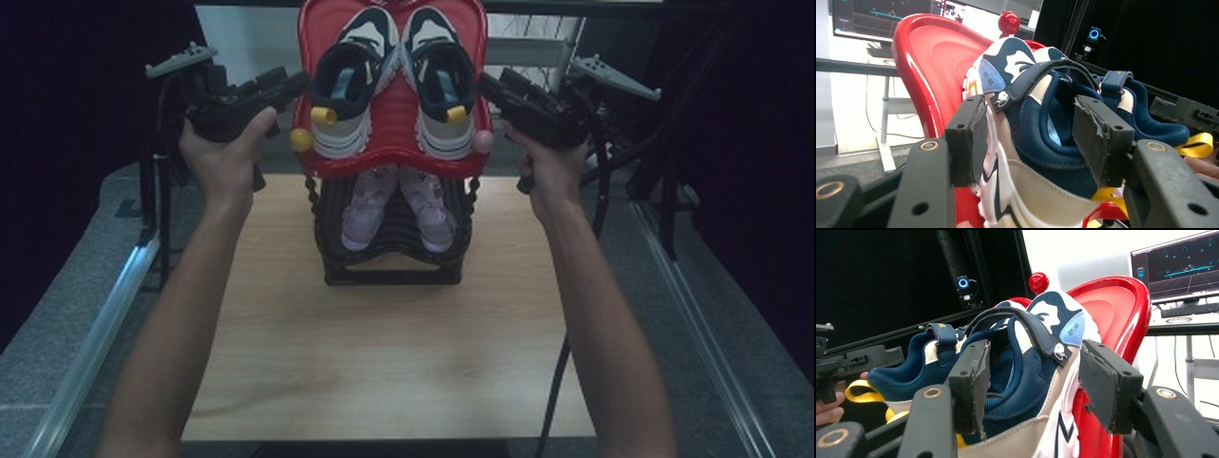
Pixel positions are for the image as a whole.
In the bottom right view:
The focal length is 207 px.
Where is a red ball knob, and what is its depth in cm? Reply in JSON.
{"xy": [1039, 283], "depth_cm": 30.9}
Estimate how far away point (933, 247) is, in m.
1.240
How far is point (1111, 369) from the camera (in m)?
0.077
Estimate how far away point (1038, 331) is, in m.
0.149
